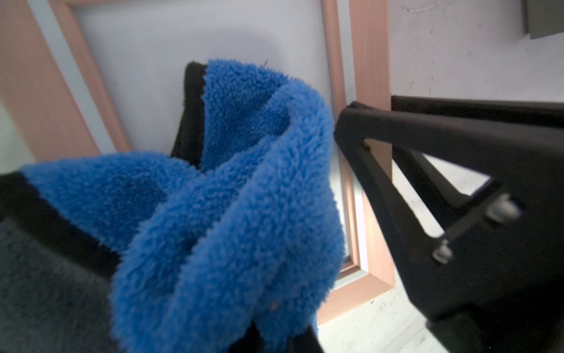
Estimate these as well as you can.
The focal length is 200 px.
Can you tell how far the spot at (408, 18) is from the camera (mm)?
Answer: 108 mm
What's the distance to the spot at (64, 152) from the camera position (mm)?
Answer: 77 mm
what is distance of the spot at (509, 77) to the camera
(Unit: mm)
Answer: 136 mm
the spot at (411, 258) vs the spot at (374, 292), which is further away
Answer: the spot at (374, 292)
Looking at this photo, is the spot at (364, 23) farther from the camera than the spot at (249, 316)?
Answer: yes
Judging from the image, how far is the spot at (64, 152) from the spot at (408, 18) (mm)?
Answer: 173 mm
